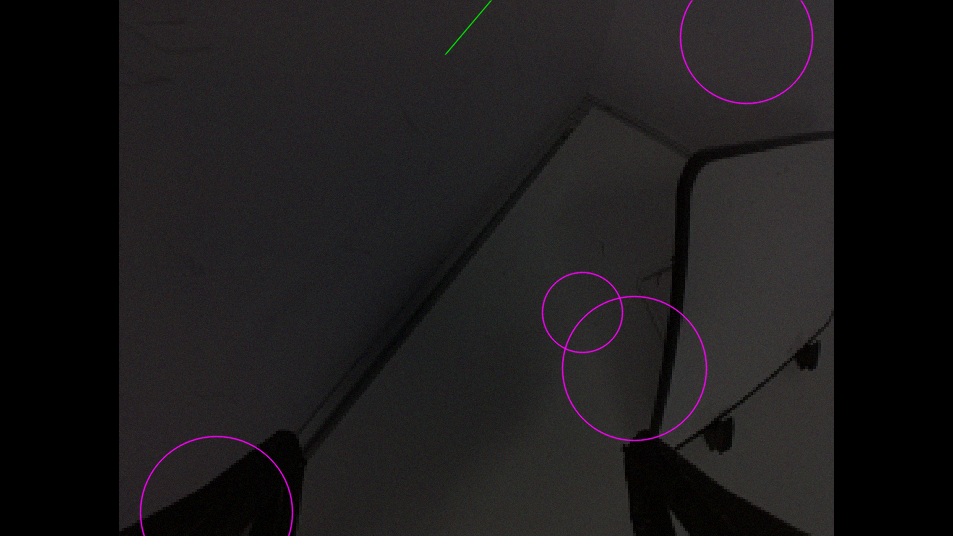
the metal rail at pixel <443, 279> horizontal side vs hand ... left
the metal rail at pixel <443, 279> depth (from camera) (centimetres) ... 31.8
